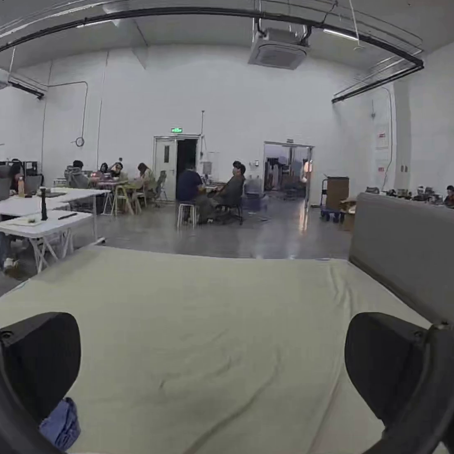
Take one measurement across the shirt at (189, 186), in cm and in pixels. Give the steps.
Real size ≈ 55.4 cm
Edge pixels: (189, 169), (189, 200)
Size in pixels = 200 − 169 = 31 px
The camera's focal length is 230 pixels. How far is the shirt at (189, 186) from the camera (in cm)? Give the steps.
Depth = focal length × real size / size in pixels = 230 × 55.4 / 31 = 411.0 cm
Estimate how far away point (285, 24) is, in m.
4.72
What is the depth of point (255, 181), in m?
7.07
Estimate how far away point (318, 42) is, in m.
5.57
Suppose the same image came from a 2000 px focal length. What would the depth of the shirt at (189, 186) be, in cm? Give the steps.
Depth = focal length × real size / size in pixels = 2000 × 55.4 / 31 = 3574.2 cm
